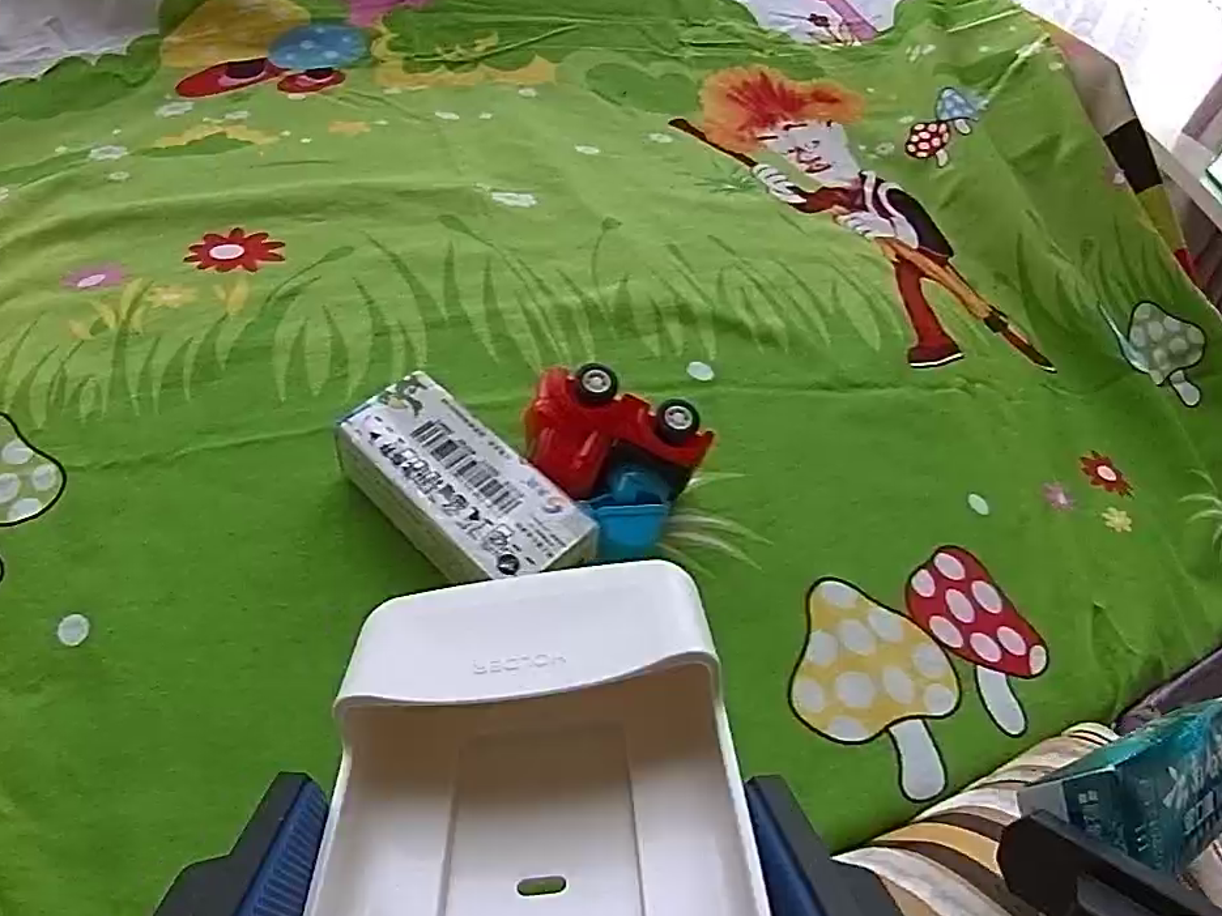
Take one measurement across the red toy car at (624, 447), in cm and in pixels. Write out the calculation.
Real span ≈ 5.2 cm
Opposite edges: (528, 405), (691, 476)
Span in the image = √((691 - 528)² + (476 - 405)²) = 178 px
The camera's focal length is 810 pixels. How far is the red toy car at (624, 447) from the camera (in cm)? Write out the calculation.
Distance = focal length × real span / span in the image = 810 × 5.2 / 178 = 23.7 cm
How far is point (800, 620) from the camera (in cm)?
24.0
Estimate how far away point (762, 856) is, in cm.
9.7
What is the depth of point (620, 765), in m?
0.119
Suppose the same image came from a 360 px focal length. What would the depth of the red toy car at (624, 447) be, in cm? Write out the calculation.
Distance = focal length × real span / span in the image = 360 × 5.2 / 178 = 10.5 cm
